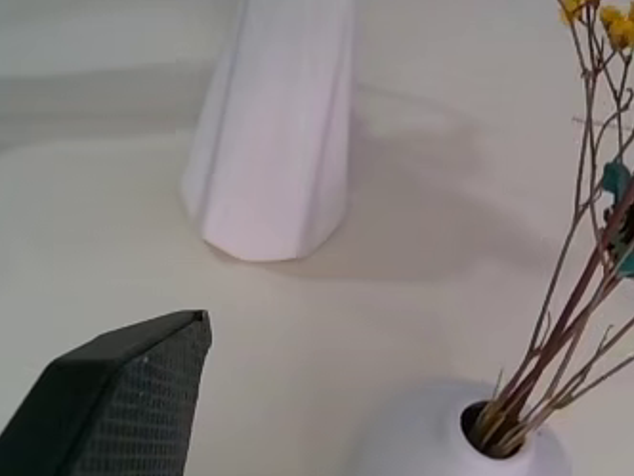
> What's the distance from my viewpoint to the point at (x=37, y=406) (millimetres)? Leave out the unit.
73
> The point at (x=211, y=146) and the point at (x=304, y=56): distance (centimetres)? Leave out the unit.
6.5
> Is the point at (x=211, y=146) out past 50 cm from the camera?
no
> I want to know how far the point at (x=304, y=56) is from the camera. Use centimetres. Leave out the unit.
31.4
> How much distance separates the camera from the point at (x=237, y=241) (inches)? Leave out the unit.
14.3
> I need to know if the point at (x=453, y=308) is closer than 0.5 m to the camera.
yes
